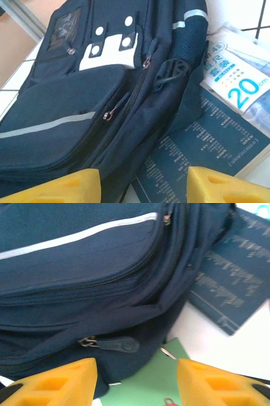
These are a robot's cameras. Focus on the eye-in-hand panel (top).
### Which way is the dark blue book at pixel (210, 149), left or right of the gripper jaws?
right

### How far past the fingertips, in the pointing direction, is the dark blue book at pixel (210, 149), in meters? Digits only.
0.122

